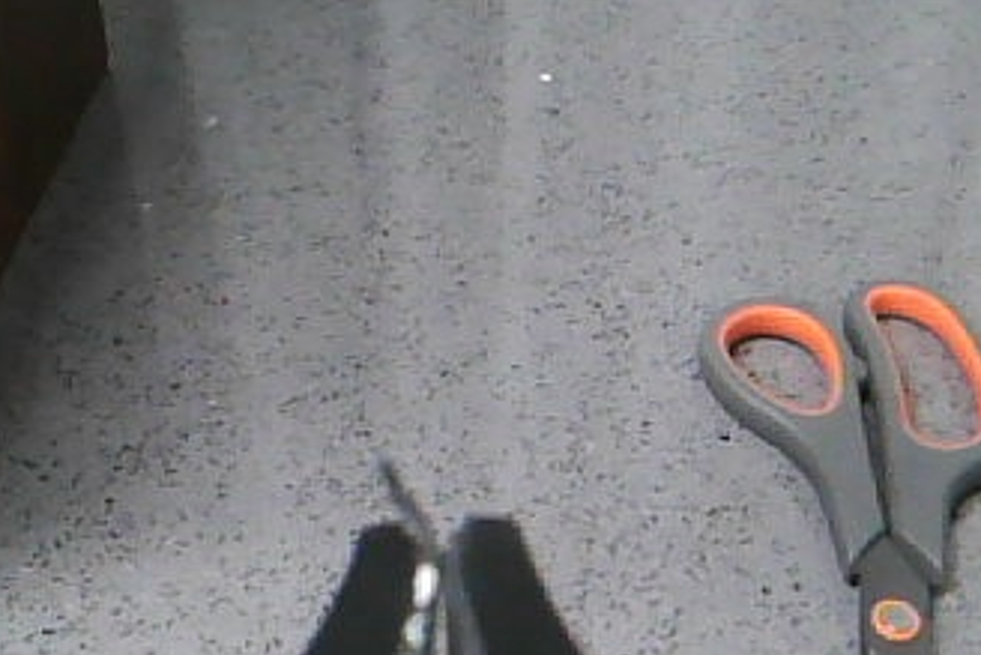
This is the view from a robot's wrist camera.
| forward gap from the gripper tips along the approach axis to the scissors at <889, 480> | 8.4 inches |
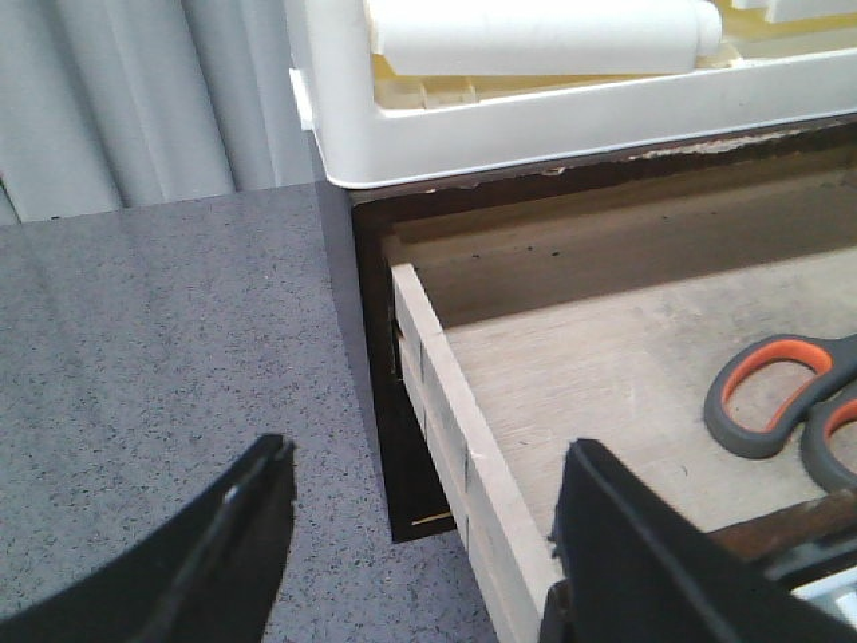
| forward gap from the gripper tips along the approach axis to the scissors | 6.3 inches |
